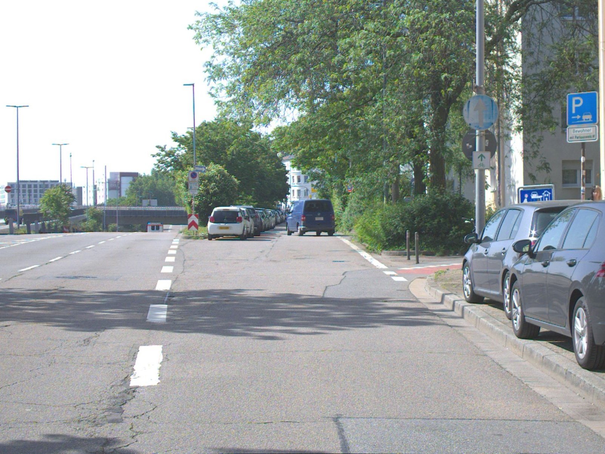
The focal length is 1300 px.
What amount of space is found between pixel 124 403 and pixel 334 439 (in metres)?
2.12

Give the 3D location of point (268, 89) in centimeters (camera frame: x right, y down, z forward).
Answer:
(-105, -421, 4001)

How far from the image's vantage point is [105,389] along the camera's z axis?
1063cm

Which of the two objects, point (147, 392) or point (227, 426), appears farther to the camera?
point (147, 392)

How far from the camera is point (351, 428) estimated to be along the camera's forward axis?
891 cm

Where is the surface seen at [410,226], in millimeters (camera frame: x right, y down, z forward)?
(3296, -22, 39405)

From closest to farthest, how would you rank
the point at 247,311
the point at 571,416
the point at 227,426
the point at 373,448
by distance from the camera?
the point at 373,448
the point at 227,426
the point at 571,416
the point at 247,311

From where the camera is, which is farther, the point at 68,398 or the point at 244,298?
the point at 244,298

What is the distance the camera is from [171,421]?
9.17 meters

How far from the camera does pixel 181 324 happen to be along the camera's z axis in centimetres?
1633

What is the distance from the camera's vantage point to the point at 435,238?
39.1 m

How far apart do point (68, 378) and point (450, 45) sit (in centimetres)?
2611

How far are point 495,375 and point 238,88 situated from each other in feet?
99.5

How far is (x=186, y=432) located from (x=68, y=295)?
12685 mm

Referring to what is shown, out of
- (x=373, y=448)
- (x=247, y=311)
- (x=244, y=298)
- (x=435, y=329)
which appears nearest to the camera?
(x=373, y=448)

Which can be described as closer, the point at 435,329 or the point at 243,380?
the point at 243,380

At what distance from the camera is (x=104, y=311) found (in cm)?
1795

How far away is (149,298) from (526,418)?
1164cm

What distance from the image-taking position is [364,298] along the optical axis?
20623mm

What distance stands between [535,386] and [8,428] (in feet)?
15.4

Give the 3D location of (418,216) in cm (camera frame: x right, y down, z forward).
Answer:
(354, -30, 3942)

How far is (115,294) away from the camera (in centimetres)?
2136

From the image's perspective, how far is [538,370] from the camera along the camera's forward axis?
12248 millimetres
